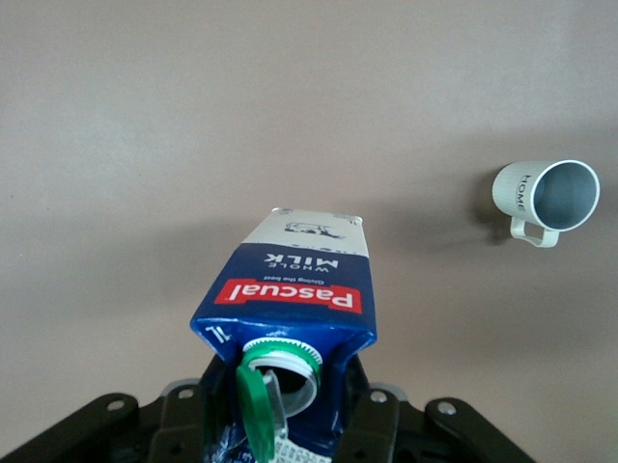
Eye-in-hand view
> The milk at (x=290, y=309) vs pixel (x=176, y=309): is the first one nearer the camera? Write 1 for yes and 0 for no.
1
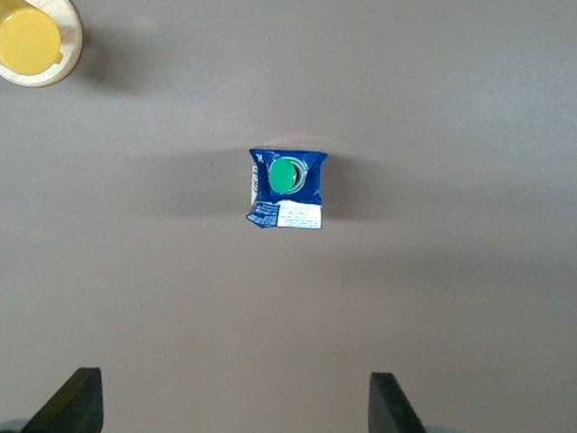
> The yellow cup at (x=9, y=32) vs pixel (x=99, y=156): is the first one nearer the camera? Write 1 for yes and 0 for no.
1
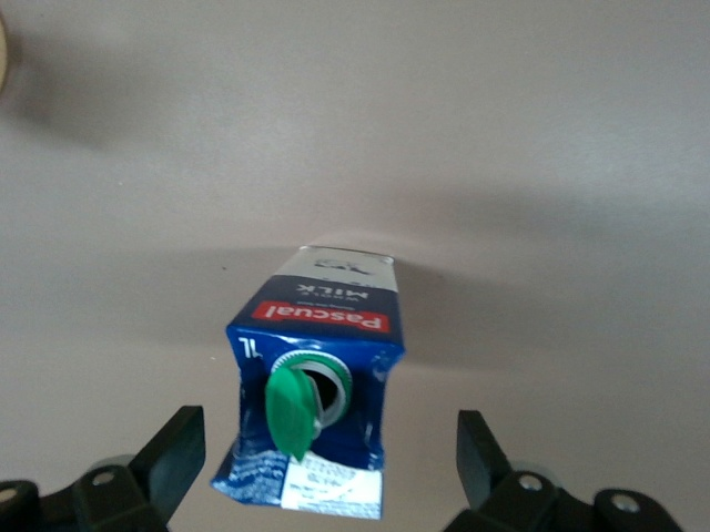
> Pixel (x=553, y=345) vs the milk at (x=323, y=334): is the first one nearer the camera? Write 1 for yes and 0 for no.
0
